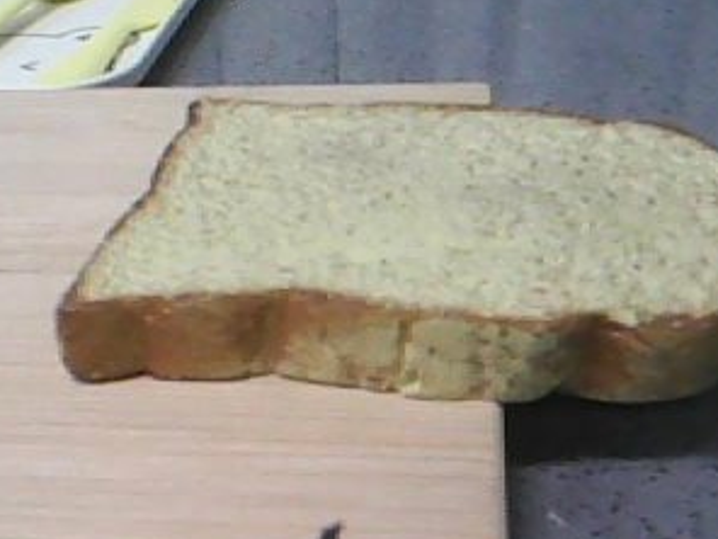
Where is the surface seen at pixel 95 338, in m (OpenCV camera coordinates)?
(-0.053, 0.014, 0.236)

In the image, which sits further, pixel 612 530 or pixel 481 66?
pixel 481 66

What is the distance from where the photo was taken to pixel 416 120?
31.6cm

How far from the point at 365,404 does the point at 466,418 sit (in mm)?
20

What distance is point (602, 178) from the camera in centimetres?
28.2

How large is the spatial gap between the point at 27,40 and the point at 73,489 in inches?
12.72

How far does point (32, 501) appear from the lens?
208 millimetres

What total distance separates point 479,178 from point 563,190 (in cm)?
2.0

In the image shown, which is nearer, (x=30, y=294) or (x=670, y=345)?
(x=670, y=345)

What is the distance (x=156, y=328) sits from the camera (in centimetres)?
23.5

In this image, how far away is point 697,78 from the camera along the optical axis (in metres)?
0.438

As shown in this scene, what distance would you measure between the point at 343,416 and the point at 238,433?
0.021 metres

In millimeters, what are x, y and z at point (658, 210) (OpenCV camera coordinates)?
(65, -13, 269)

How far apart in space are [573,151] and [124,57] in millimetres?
229

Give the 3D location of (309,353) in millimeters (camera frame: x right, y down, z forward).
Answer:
(-10, 17, 236)

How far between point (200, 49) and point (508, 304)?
28.8 cm

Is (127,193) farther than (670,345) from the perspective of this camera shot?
Yes

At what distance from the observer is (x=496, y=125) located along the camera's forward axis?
1.023 ft

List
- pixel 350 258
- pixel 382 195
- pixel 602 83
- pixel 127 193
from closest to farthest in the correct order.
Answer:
1. pixel 350 258
2. pixel 382 195
3. pixel 127 193
4. pixel 602 83

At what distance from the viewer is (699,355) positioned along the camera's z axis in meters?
0.232

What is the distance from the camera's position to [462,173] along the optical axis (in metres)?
0.284

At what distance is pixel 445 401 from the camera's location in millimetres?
233

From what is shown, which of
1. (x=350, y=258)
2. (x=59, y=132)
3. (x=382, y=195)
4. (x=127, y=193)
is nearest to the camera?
(x=350, y=258)
